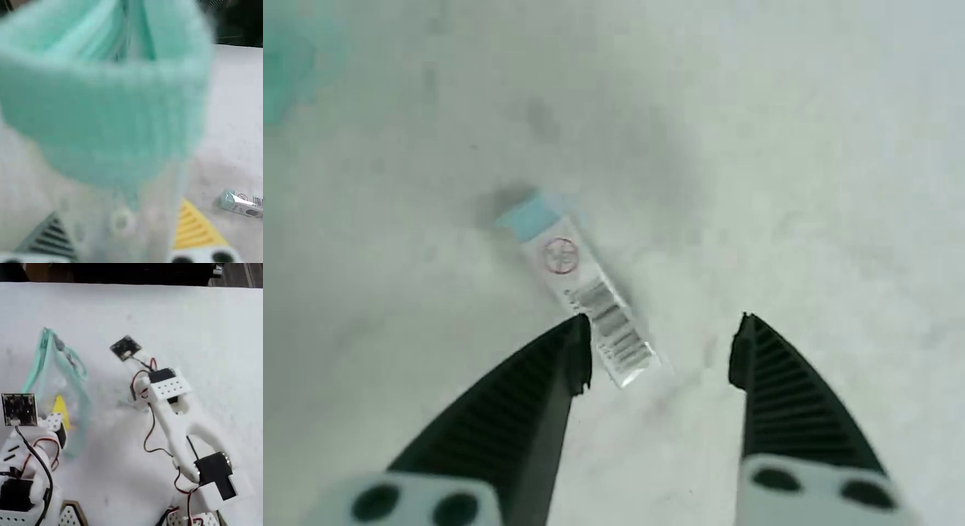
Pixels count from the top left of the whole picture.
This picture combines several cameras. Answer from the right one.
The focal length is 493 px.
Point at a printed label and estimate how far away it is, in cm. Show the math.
Position in the image: (580, 291)
Endpoints: (543, 230), (638, 373)
Size in the image = sqrt((638 - 543)**2 + (373 - 230)**2) = 172 px
Real size ~ 5.8 cm
Depth = focal length * real size / size in the image = 493 * 5.8 / 172 = 16.6 cm
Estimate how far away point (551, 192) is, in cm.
16.3
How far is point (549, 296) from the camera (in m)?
0.17
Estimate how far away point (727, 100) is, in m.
0.16
